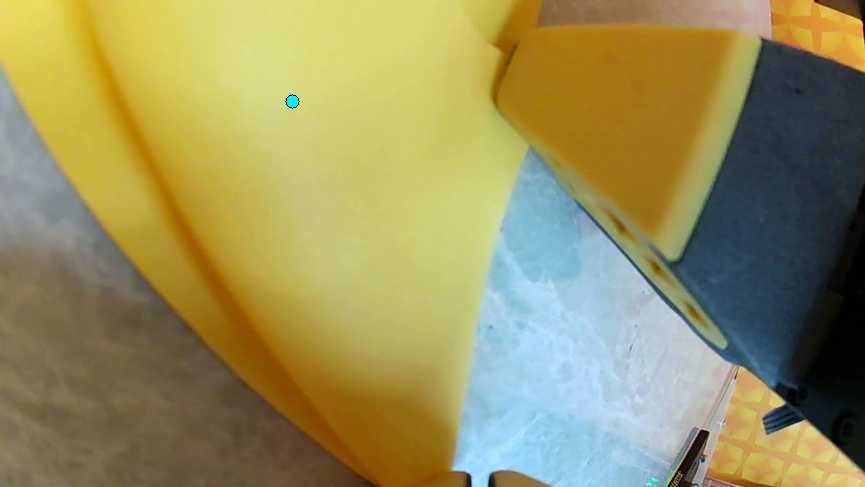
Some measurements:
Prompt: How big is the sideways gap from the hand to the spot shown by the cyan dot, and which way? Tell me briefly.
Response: 0.6 inches left, roughly.

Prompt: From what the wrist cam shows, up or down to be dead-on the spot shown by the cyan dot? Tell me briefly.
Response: Up, in its own frame.

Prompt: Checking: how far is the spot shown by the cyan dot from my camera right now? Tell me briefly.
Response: Maybe 2.2 inches.

